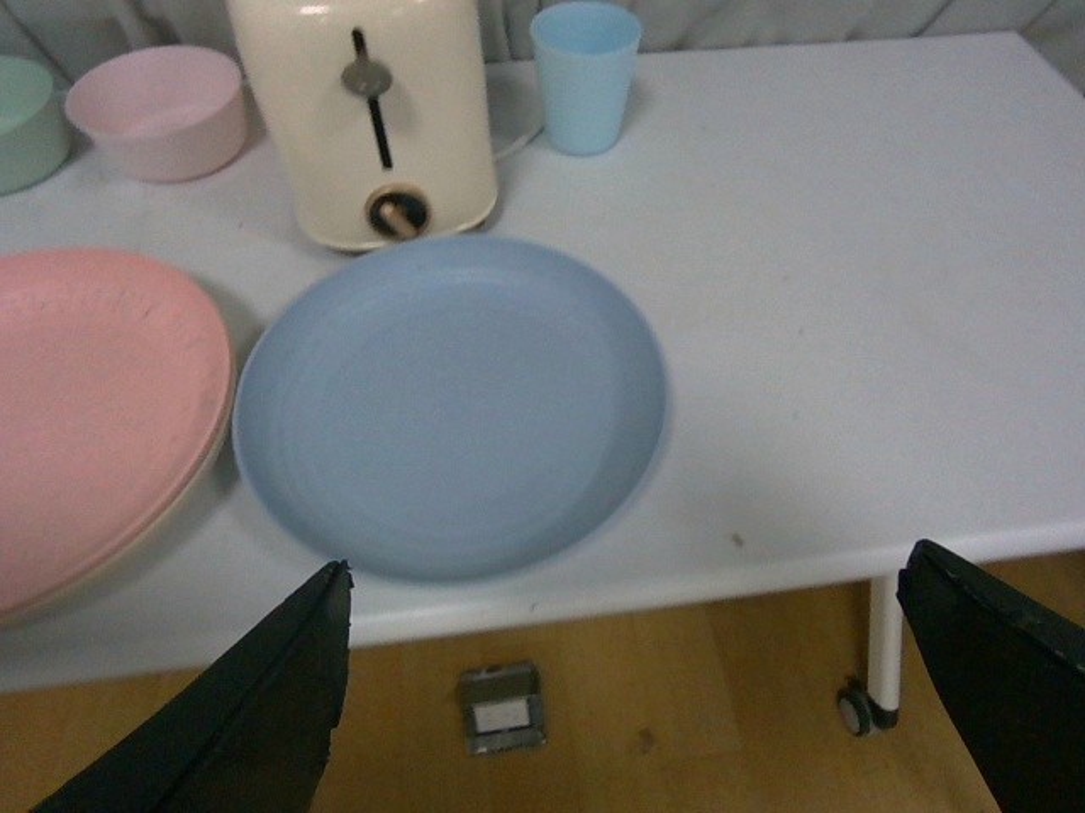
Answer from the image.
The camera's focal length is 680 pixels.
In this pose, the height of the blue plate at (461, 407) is 3.0 centimeters.
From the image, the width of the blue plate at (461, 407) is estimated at 21.6 centimeters.
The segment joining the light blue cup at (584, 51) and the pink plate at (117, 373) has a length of 38.5 centimeters.
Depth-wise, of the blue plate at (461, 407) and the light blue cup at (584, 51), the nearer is the blue plate.
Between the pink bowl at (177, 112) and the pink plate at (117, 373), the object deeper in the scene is the pink bowl.
